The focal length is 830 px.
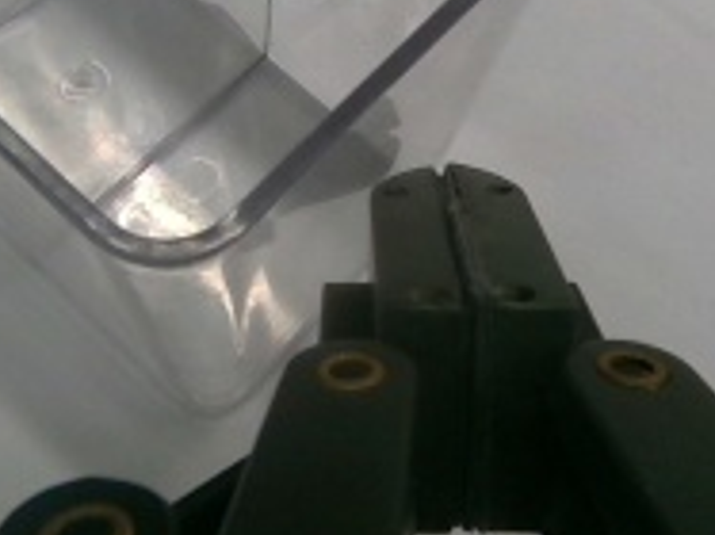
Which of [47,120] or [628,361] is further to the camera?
[47,120]

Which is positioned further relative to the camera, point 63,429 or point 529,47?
point 529,47

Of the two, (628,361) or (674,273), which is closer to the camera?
(628,361)

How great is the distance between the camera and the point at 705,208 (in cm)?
16.4

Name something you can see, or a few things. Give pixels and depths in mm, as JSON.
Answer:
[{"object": "organizer", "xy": [131, 21], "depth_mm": 163}]

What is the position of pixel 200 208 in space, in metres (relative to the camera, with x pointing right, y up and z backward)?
(-0.029, 0.011, -0.153)

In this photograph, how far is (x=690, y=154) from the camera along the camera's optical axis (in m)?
0.167

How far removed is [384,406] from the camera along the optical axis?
0.068m

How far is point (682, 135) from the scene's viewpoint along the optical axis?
0.168 metres

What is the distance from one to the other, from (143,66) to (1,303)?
53mm

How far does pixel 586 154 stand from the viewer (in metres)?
0.164

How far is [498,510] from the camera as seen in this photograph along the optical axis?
0.082 m

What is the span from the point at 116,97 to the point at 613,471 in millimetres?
125

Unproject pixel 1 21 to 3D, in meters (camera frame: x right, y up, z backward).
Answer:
(-0.070, 0.048, -0.159)

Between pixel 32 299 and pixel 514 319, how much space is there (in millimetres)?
93

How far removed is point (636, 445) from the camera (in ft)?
0.210

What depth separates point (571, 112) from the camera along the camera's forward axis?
0.166 meters

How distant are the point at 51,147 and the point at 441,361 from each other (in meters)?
0.100
